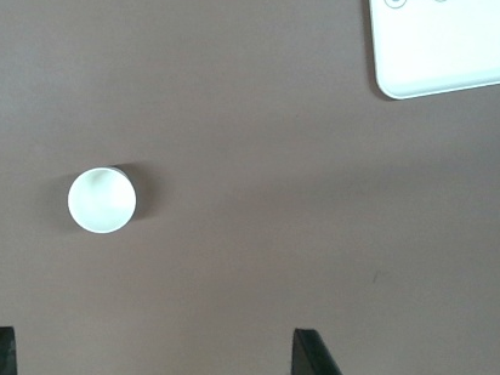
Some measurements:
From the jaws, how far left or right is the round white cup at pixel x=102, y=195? 0.083 metres to the left.
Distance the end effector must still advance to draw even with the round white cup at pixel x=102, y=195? 0.380 metres.
